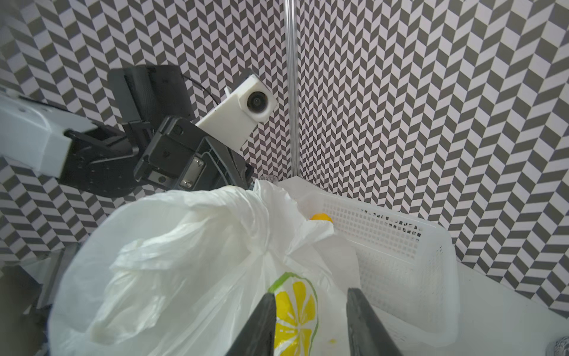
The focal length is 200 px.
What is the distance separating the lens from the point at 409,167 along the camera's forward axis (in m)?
0.527

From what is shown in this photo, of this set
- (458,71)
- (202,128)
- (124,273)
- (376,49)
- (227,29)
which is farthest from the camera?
(227,29)

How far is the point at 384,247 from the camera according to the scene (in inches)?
19.63

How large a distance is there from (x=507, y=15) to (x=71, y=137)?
2.123 feet

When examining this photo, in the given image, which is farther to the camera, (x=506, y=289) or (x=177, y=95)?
(x=506, y=289)

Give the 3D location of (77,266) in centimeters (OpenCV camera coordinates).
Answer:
(-9.3, 3.2, 8.5)

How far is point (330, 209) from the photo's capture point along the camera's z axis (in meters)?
0.565

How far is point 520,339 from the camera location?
359 millimetres

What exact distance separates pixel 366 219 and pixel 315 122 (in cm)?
40.1

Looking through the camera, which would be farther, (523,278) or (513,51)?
(523,278)

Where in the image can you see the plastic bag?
[184,246]

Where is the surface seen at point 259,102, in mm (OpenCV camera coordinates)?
(-39, -82, 214)

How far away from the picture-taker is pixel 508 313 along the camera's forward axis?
40.3 centimetres

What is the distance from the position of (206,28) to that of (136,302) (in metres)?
0.684

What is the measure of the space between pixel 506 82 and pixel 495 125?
0.071 meters

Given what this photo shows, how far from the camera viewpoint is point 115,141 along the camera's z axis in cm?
23.0

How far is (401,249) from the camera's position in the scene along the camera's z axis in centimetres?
47.6

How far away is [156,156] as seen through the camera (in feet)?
0.584
